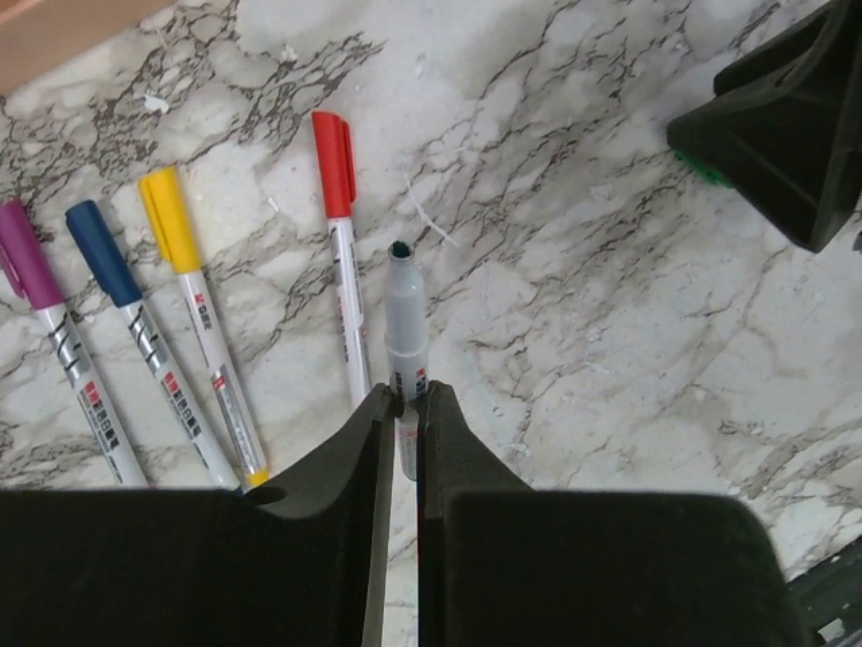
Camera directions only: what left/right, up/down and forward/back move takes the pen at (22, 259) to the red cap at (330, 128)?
11.6 cm to the right, 5.3 cm up and 0.9 cm forward
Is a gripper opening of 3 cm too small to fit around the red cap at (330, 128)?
no
